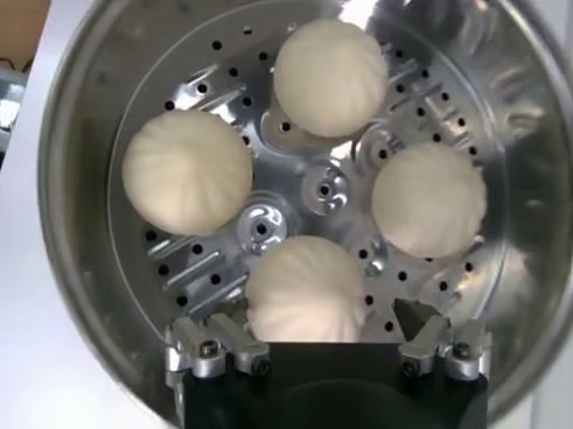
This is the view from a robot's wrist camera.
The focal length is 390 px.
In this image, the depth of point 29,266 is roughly 380 millimetres.
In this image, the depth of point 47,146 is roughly 187 millimetres.
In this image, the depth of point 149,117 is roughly 260 millimetres.
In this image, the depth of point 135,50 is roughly 231 millimetres.
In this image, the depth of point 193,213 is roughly 235 millimetres.
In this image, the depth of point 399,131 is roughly 284 millimetres.
